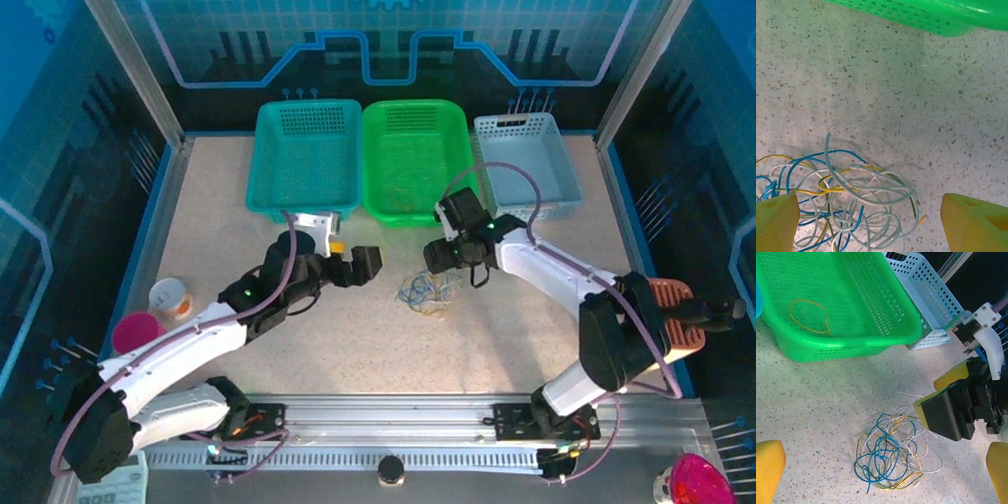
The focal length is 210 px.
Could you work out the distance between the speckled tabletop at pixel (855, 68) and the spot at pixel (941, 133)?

9.4 cm

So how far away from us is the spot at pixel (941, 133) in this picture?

18.2 cm

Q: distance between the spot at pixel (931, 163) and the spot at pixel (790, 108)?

13.3 cm

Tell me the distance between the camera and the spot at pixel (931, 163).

18.1 cm

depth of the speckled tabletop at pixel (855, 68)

18.0 cm

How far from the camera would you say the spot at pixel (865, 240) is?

17.8 cm

